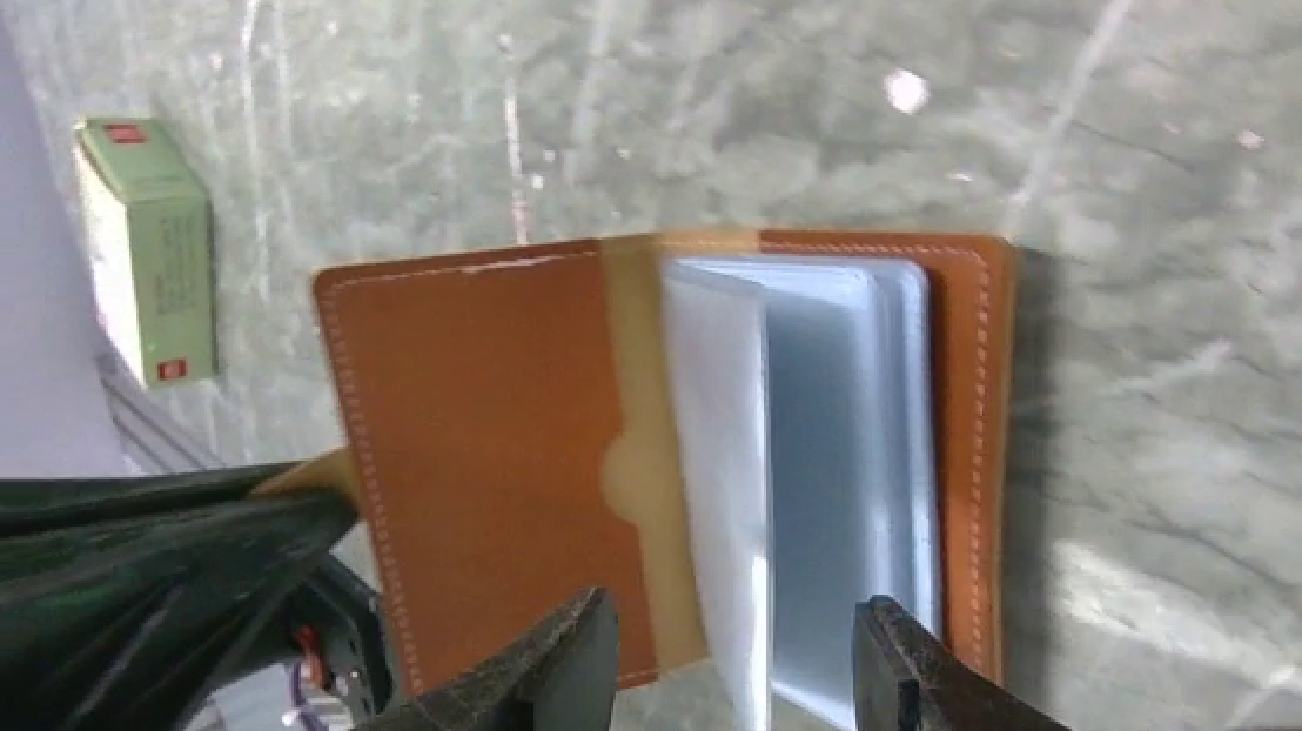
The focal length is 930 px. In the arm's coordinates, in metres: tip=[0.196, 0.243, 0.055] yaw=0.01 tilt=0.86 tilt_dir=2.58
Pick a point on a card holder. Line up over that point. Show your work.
Card holder: at (504, 381)
Where the gripper would land: (875, 530)
Error right in the picture ≈ -0.078 m
Error up in the picture ≈ 0.016 m
Picture right, in the arm's axes = (cos(yaw), sin(yaw)) = (cos(0.01), sin(0.01)) = (1.000, 0.010)
Picture up, in the arm's axes = (-sin(yaw), cos(yaw)) = (-0.010, 1.000)
Move = error right * picture right + error up * picture up = -0.078 * (1.000, 0.010) + 0.016 * (-0.010, 1.000) = (-0.078, 0.015) m
Target = tip + move = (0.196, 0.243) + (-0.078, 0.015) = (0.118, 0.258) m
Distance to move = sqrt((-0.078)^2 + 0.015^2) = 0.079 m
Lined up to begin with (within 0.02 m)? 0.079 >= 0.02, so no
